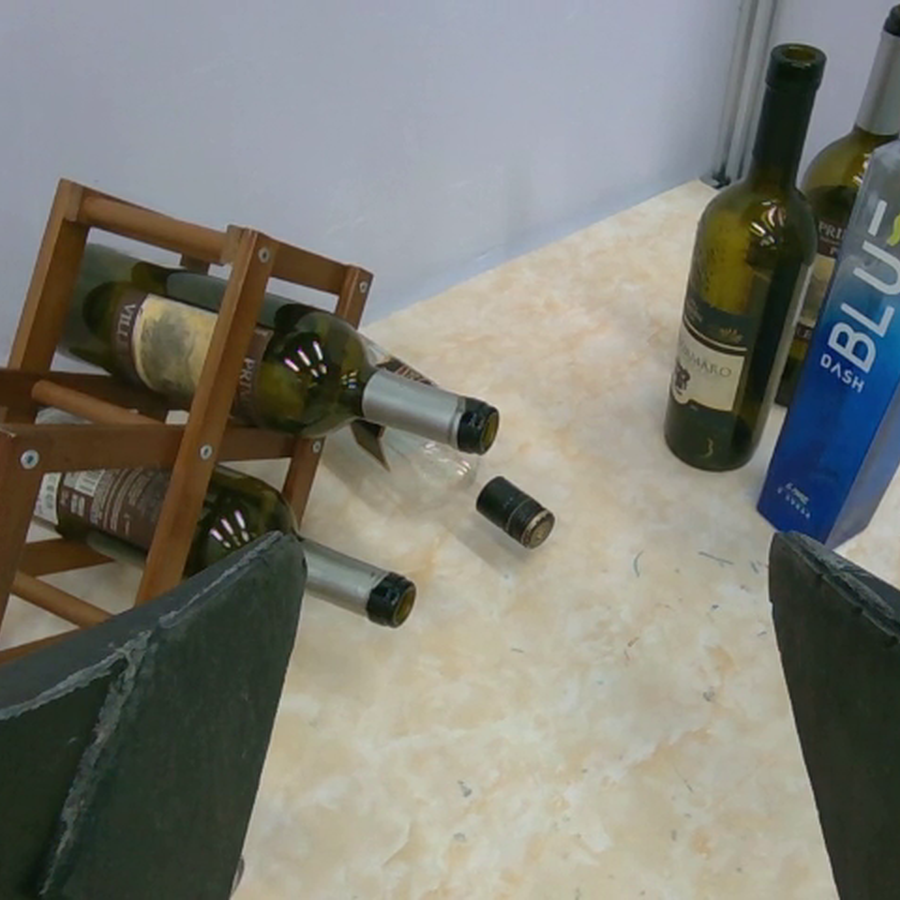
From the camera's view, to sweep the green wine bottle at 312,385 away from the gripper, do you sweep to the right?
no
If the black cap at 505,505 were pushed directly away from the green wine bottle at 312,385, would it move to the left or right in the image?
right
